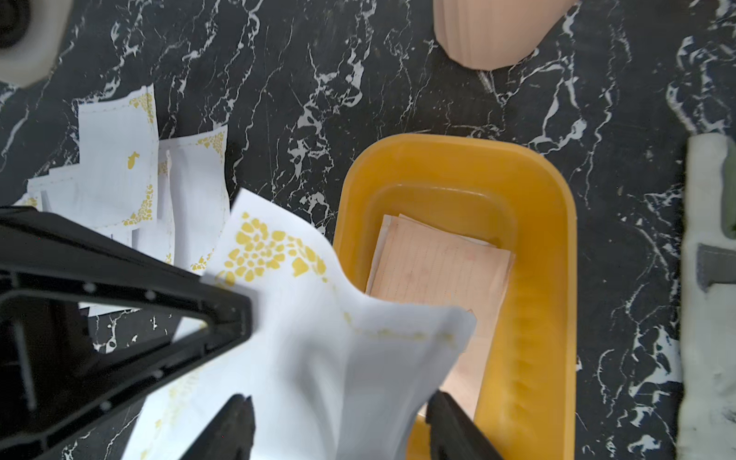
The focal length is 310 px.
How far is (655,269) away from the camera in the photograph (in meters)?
0.282

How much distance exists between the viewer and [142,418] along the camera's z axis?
0.328 feet

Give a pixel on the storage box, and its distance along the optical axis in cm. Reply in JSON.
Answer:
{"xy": [550, 286], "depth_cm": 23.4}

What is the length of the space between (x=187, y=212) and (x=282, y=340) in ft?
0.806

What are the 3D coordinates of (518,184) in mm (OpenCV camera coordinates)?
(118, -34, 259)

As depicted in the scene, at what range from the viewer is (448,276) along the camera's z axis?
265 mm

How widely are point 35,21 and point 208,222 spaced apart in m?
0.234

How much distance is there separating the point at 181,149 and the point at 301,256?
295 mm

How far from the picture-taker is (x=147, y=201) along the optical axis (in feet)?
0.969

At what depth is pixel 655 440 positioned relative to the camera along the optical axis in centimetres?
25.6

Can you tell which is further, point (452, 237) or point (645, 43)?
point (645, 43)

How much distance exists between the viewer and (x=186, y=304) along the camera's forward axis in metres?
0.093

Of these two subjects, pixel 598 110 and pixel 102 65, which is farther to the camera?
pixel 102 65

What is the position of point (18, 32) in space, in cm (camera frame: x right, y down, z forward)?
(-9.1, -4.8, 7.3)

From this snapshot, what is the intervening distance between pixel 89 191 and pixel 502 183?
0.410 metres

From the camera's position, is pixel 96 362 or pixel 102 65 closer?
pixel 96 362

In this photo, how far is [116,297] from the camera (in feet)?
0.267

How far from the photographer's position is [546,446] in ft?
0.687
